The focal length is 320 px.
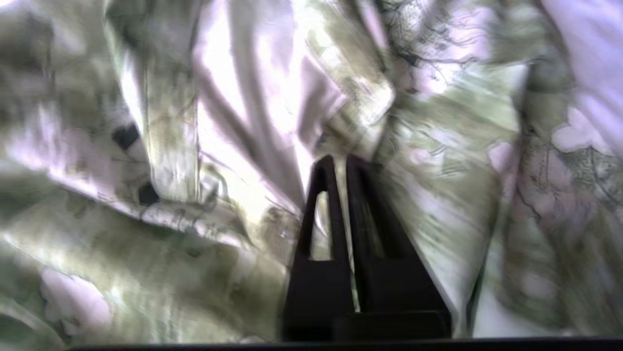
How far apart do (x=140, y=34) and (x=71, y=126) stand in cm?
7.9

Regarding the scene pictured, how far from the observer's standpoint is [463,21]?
24.5 cm

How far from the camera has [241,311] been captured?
0.609 feet

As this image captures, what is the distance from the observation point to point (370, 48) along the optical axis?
22.6cm

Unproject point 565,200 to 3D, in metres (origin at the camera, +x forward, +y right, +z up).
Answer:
(0.233, 0.190, -0.015)

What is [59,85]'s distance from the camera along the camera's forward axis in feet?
0.688

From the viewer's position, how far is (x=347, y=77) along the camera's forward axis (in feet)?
0.729

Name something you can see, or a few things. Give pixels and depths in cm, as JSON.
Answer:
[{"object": "shirt", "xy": [170, 146], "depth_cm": 21.0}]

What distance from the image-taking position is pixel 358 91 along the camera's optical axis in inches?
8.74

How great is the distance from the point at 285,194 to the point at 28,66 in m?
0.187

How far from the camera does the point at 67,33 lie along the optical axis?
0.757 ft

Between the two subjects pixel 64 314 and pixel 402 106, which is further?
pixel 402 106

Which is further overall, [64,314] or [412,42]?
[412,42]

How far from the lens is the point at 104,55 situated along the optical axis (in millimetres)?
230

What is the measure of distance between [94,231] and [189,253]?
55 mm

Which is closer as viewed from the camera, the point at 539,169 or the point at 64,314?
the point at 64,314

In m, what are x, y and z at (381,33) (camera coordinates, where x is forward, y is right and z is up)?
(0.243, 0.054, 0.113)

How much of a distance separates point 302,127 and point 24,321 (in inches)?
7.58
